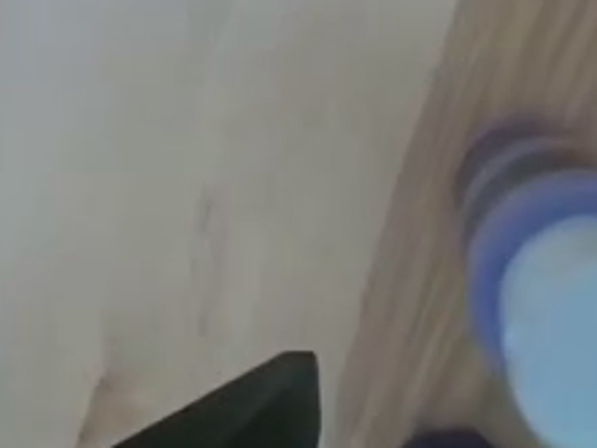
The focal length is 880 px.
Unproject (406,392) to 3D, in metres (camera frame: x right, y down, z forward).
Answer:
(0.026, 0.041, 0.210)

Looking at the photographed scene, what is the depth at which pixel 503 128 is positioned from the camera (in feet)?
0.63

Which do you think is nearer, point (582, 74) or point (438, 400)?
point (582, 74)

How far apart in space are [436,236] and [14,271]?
93mm

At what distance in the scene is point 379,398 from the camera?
0.692 ft

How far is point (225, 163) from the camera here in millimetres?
200

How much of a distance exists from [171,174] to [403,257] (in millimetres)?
54

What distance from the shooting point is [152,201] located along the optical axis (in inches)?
8.04

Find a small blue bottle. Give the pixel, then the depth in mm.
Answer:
(576, 295), 95 mm

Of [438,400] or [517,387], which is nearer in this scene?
[517,387]

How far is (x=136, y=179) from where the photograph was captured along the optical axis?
203 millimetres

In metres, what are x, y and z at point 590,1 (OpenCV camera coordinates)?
(0.063, -0.049, 0.182)

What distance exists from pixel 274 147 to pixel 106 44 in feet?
0.13

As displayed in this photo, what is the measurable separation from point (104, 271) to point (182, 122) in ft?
0.13

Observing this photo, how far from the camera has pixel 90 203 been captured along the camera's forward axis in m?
0.21

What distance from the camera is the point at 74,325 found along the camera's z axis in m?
0.21

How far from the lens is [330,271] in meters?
0.20

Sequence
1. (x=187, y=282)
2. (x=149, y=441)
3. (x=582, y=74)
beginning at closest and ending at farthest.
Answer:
(x=149, y=441), (x=582, y=74), (x=187, y=282)
